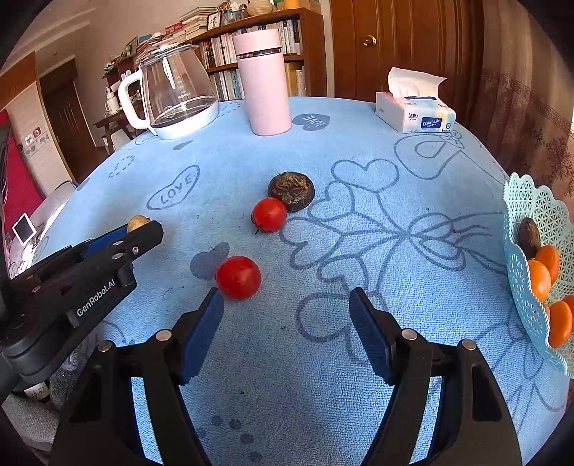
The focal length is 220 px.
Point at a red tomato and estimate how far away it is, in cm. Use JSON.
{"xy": [238, 277], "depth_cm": 13.1}
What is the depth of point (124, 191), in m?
0.250
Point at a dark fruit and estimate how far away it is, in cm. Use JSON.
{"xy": [293, 188], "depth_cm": 18.3}
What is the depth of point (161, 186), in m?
0.245
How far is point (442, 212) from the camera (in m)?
0.172
